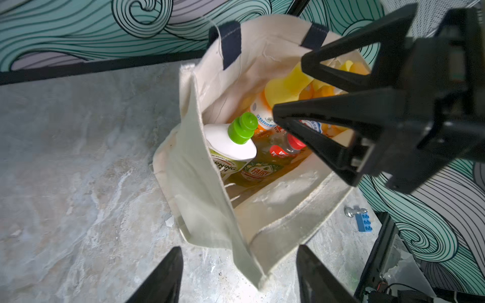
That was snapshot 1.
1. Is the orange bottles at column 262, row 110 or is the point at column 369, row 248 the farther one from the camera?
the point at column 369, row 248
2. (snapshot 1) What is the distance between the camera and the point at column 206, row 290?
297 mm from the camera.
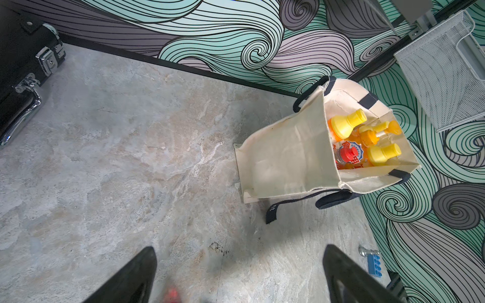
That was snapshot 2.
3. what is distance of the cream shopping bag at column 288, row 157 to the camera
Depth: 304 mm.
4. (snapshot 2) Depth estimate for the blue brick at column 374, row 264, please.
That's 562 mm.
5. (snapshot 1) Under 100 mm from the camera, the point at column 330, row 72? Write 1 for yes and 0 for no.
0
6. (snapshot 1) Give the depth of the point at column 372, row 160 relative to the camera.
Estimated at 106 mm.
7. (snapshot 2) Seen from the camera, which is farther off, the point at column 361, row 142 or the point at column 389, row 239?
The farther one is the point at column 389, row 239.
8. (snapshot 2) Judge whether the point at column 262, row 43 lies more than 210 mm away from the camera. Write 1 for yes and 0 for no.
1
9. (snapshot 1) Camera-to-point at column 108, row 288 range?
Around 245 mm.
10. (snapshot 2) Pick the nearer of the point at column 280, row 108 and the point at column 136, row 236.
Pretty sure it's the point at column 136, row 236.
